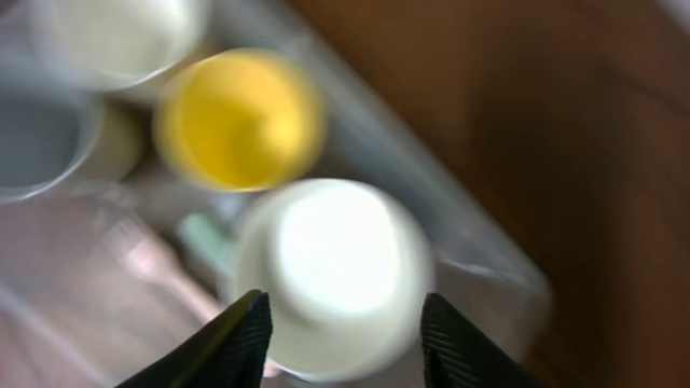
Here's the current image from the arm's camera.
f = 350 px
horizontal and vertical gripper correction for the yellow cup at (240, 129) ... left by 6.9 cm; up by 1.1 cm
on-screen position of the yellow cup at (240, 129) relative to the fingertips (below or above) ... above
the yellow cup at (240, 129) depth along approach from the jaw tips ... 16.1 cm
